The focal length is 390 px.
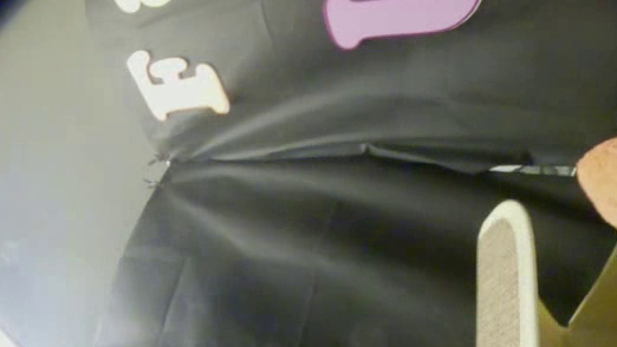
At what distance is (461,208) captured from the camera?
73.5 cm

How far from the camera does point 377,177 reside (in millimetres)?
870

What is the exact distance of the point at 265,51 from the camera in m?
0.832

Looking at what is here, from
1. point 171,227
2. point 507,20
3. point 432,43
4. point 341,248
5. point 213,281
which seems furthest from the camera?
point 171,227

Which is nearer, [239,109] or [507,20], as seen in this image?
[507,20]

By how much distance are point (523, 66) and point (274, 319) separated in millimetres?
752

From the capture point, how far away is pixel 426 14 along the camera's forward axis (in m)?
0.641

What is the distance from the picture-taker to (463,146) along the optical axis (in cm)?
83.0

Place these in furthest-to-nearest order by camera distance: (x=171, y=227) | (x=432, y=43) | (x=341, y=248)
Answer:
(x=171, y=227) > (x=341, y=248) > (x=432, y=43)

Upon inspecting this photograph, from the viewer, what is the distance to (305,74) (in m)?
0.854

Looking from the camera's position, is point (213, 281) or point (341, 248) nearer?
point (341, 248)

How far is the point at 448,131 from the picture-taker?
81.8 centimetres

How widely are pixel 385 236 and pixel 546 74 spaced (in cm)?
49.0

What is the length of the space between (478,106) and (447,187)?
20.7 cm

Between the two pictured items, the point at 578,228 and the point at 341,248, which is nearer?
the point at 578,228

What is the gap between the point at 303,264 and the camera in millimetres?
816

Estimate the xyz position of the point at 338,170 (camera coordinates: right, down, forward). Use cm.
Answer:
(7.2, -0.6, 93.7)

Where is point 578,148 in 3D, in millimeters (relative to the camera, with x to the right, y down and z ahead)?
(555, -95, 688)

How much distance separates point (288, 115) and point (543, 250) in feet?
2.249

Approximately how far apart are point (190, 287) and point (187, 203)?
0.307 m

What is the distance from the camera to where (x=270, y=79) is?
89.8 centimetres

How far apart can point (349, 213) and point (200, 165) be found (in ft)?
1.975

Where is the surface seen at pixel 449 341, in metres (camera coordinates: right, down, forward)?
(0.230, 0.330, 0.570)
